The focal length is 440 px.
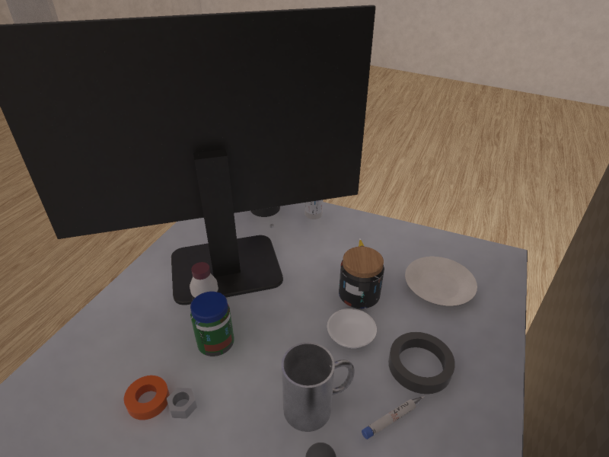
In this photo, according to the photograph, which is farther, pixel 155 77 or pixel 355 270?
pixel 355 270

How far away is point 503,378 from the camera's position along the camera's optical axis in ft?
2.38

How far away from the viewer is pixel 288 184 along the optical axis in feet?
2.77

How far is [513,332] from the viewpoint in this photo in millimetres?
802

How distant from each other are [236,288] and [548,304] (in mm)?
702

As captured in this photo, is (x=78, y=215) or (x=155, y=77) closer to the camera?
(x=155, y=77)

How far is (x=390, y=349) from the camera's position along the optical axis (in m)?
0.74

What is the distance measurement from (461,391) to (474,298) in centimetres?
21.8

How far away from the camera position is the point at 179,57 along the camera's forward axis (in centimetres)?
65.7

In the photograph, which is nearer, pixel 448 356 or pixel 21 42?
pixel 21 42

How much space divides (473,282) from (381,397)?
12.78 inches

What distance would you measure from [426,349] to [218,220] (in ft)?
1.44

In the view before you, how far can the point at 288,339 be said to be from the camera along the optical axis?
78.7 centimetres

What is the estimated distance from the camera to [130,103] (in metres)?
0.68

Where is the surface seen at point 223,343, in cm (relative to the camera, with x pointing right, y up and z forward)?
(-13.7, -19.4, 74.1)

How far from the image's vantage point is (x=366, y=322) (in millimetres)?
804

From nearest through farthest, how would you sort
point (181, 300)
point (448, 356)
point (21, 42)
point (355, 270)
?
point (21, 42) → point (448, 356) → point (355, 270) → point (181, 300)

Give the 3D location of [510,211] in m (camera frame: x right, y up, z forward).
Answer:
(1.075, 0.089, 2.298)

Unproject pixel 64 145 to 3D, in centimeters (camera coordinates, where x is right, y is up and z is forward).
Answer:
(-37.6, 13.0, 68.9)

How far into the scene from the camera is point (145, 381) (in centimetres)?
69.6

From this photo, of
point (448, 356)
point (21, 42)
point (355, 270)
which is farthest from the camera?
point (355, 270)

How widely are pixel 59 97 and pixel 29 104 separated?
0.04 metres

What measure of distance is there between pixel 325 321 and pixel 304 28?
50.3cm
